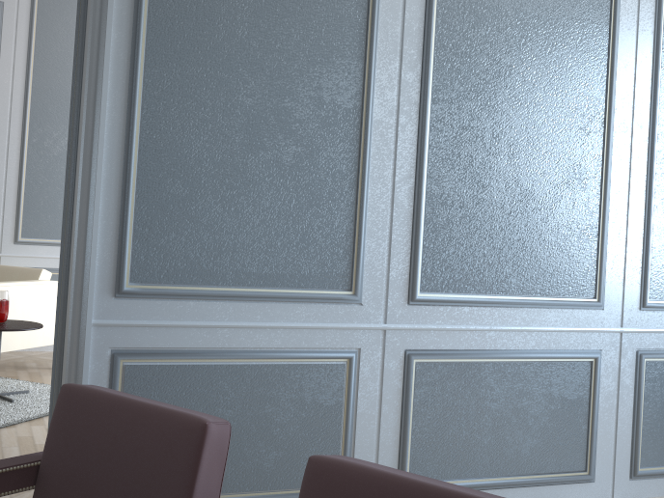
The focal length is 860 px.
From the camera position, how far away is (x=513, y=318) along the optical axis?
316 cm

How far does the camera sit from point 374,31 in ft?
9.44

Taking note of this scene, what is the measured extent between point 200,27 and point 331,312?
102 cm

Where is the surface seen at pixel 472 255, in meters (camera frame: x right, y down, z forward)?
(0.50, 0.02, 3.08)

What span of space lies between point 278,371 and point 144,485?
1.21 m

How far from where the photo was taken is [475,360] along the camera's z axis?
10.2 feet

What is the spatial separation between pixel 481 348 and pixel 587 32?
127 cm

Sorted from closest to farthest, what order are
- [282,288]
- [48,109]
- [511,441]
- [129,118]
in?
[129,118] → [282,288] → [511,441] → [48,109]

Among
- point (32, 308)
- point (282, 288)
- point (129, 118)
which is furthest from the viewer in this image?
point (32, 308)

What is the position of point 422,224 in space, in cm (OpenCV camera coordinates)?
(32, -9, 299)

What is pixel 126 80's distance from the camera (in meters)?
2.58

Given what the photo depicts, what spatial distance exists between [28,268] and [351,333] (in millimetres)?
3151

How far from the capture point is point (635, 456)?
340 cm

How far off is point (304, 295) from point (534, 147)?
1051 mm

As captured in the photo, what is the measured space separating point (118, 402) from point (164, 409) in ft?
0.42

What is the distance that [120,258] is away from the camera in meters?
2.60

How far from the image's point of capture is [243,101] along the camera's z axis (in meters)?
2.73

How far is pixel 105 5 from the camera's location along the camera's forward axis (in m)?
2.55

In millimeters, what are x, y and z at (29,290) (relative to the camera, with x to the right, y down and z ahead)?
(-1793, 242, 5086)

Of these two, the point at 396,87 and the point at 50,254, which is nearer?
the point at 396,87

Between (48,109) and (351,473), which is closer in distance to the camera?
(351,473)

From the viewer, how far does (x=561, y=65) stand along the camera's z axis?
10.5 feet

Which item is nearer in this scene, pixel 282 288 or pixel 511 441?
pixel 282 288
